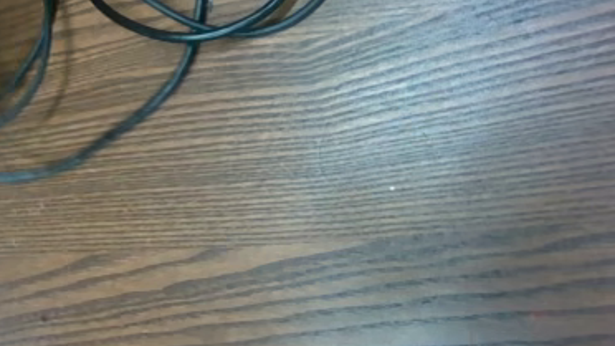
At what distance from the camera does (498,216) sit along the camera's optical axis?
0.23 m

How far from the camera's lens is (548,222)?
0.22 meters

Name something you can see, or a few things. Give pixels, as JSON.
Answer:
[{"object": "cables", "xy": [131, 17]}]

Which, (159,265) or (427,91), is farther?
(159,265)

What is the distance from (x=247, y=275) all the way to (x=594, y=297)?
142 mm

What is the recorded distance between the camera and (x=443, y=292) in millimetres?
236

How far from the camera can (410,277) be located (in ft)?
0.78

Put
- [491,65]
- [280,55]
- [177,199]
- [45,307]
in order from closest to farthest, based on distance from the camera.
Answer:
[491,65] → [280,55] → [177,199] → [45,307]

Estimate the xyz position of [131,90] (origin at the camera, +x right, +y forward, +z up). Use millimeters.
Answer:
(-91, 268, 43)

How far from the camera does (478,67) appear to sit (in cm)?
22.5

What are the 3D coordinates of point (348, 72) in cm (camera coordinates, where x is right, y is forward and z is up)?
(1.7, 23.8, 4.4)

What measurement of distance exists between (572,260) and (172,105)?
0.607 feet

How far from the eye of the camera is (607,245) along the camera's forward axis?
0.718 feet

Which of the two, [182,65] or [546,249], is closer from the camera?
[546,249]

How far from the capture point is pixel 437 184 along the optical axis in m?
0.23

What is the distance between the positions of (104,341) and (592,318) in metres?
0.23

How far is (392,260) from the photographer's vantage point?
9.46 inches

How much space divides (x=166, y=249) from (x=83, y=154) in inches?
2.78
